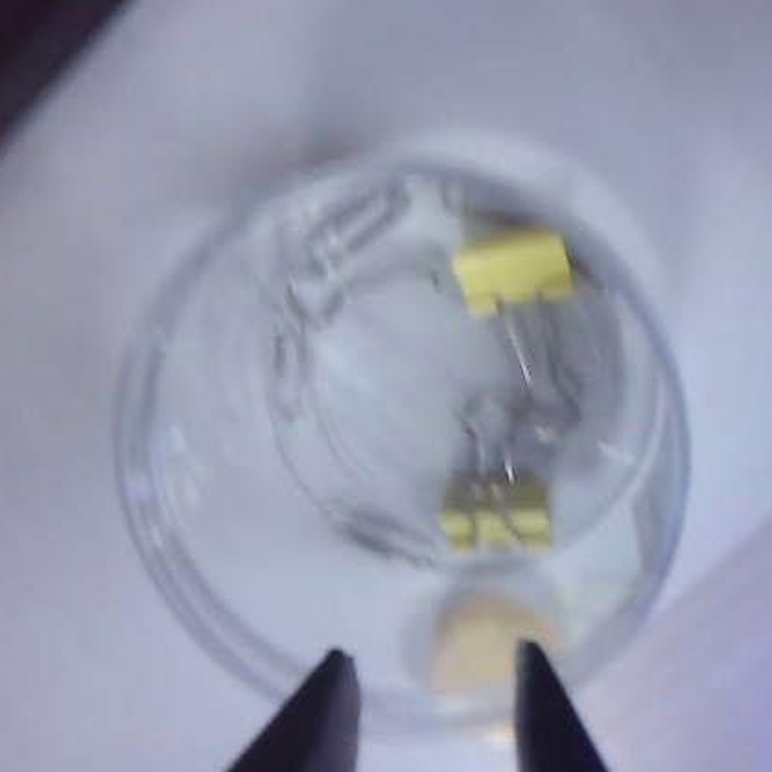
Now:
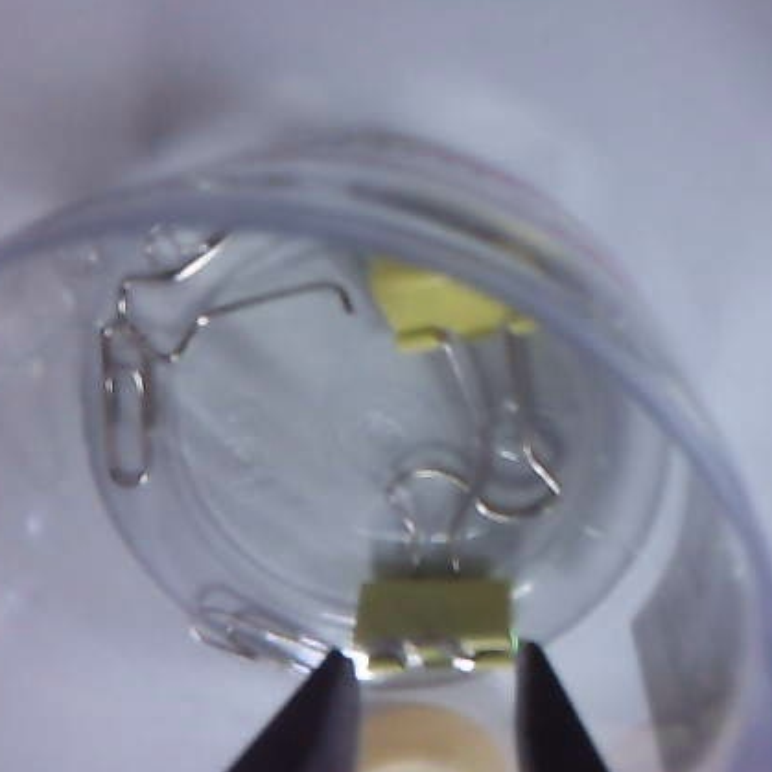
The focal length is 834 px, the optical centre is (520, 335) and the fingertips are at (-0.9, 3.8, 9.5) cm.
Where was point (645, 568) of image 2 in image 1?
[644, 476]
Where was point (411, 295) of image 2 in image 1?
[480, 272]
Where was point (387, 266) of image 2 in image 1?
[465, 254]
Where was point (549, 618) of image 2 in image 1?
[577, 515]
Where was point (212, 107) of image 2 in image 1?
[355, 154]
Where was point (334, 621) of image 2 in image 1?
[425, 518]
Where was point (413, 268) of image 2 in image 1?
[481, 253]
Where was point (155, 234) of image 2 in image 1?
[315, 236]
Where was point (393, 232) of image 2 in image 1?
[468, 231]
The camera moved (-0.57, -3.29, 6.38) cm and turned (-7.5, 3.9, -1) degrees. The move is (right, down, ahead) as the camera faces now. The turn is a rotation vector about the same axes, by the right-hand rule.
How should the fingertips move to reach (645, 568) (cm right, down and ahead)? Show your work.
In image 1: (644, 476)
Lens distortion: small
Corrected for the turn = (644, 476) rotated by (7.5, -3.9, 1) degrees = (584, 366)
Parallax in y = 366 − 568 = -202 px
Pixels from centre = 366 − 335 = 31 px
Depth = (focal length × move down − pixels from centre × move ahead) / parallax = (834 × (-3.29) − 31 × 6.38) / (-202) = (-2743.86 − 197.78) / (-202) = -2941.64 / (-202) = 14.6 cm
Right of the camera = (x − centre x) × depth / focal length = (645 − 520) × 14.6 / 834 = 2.2 cm
Down from the camera = (y − centre y) × depth / focal length = (568 − 335) × 14.6 / 834 = 4.1 cm
Offset = (right, down, depth) − fingertips = (2.2, 4.1, 14.6) − (-0.9, 3.8, 9.5) = (3.1, 0.3, 5.1) cm
Is that point where the fingertips would close? no
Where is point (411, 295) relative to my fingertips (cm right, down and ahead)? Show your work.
In image 1: (480, 272)
Lens distortion: small
Corrected for the turn = (480, 272) rotated by (7.5, -3.9, 1) degrees = (424, 159)
Parallax in y = 159 − 295 = -136 px
Pixels from centre = 159 − 335 = -176 px
Depth = (focal length × move down − pixels from centre × move ahead) / parallax = (834 × (-3.29) − (-176) × 6.38) / (-136) = (-2743.86 − (-1122.88)) / (-136) = -1620.98 / (-136) = 11.9 cm
Right of the camera = (x − centre x) × depth / focal length = (411 − 520) × 11.9 / 834 = -1.6 cm
Down from the camera = (y − centre y) × depth / focal length = (295 − 335) × 11.9 / 834 = -0.6 cm
Offset = (right, down, depth) − fingertips = (-1.6, -0.6, 11.9) − (-0.9, 3.8, 9.5) = (-0.7, -4.4, 2.4) cm
Is that point where the fingertips would close? no
